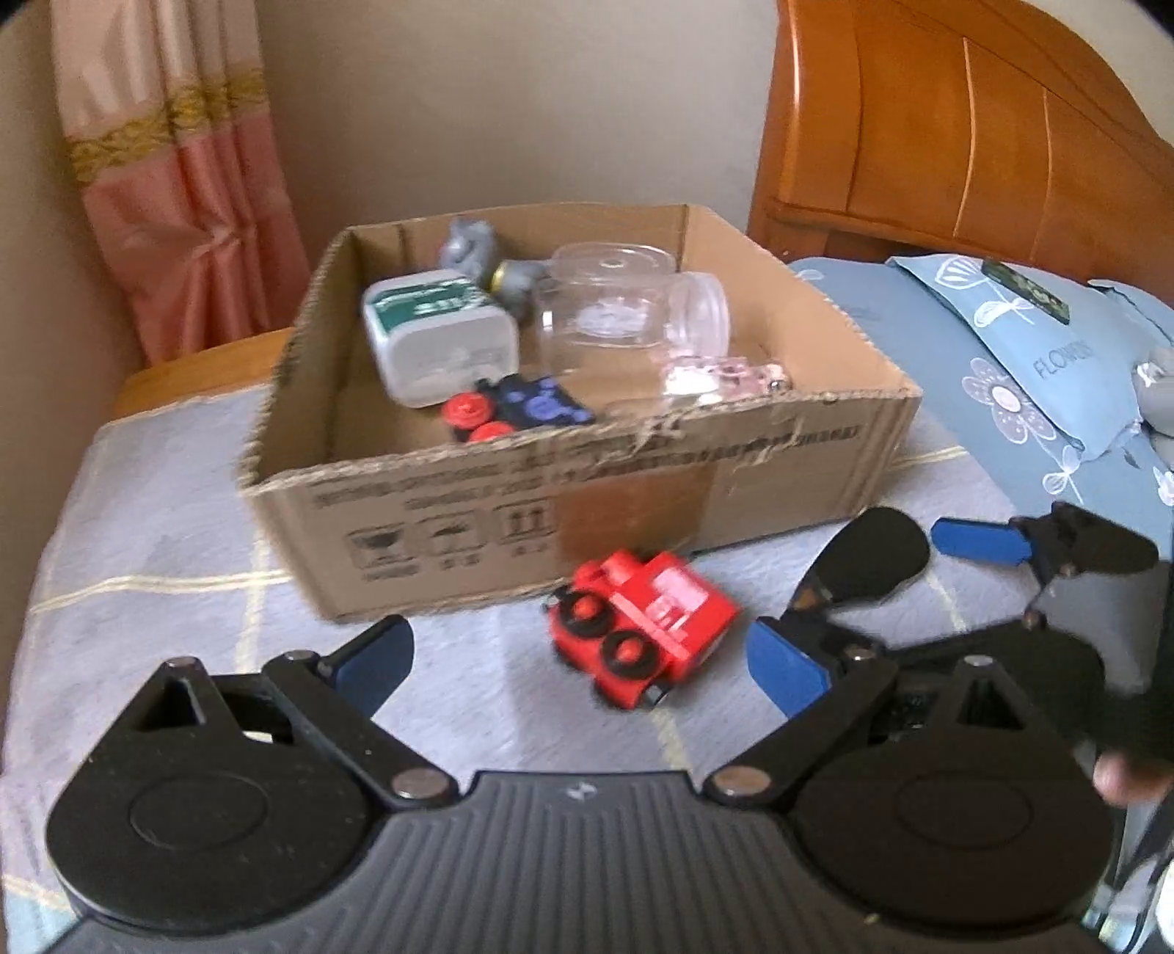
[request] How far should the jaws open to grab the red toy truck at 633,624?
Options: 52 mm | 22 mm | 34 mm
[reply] 52 mm
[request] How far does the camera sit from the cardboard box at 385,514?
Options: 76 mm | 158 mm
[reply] 158 mm
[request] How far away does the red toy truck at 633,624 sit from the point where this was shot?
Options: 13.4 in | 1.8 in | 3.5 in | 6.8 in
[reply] 6.8 in
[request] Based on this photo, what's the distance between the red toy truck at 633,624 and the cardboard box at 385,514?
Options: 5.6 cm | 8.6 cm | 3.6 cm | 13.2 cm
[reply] 8.6 cm
